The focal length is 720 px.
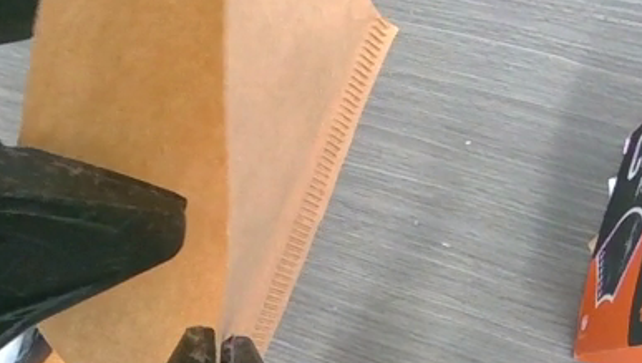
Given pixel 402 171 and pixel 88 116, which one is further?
pixel 402 171

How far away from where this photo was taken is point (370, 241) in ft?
1.447

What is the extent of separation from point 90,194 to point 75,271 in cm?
1.6

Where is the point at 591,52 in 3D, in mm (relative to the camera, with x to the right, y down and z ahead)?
(159, -75, 461)

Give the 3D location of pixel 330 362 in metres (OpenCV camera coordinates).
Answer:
(0.006, 0.108, 0.422)

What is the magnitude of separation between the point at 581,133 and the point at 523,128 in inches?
1.28

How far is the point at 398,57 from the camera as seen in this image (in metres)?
0.474

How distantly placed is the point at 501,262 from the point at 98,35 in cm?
35.9

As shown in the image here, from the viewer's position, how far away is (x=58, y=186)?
0.093 metres

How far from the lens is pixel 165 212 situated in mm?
110

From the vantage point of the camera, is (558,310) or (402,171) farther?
(402,171)

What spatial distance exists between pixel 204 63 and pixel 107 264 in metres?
0.035

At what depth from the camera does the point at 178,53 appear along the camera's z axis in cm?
11.0

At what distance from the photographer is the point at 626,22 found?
46.4 centimetres

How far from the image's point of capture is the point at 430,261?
434mm

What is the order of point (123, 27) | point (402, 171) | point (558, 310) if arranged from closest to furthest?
1. point (123, 27)
2. point (558, 310)
3. point (402, 171)

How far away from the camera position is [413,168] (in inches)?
17.77

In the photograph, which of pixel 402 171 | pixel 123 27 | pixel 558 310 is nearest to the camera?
pixel 123 27

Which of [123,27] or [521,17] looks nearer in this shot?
[123,27]

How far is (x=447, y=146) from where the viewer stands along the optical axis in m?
0.453

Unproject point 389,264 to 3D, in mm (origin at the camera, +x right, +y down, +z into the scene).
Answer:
(40, 50, 436)

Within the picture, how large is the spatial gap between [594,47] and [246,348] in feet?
1.289

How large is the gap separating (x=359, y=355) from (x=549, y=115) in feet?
0.599
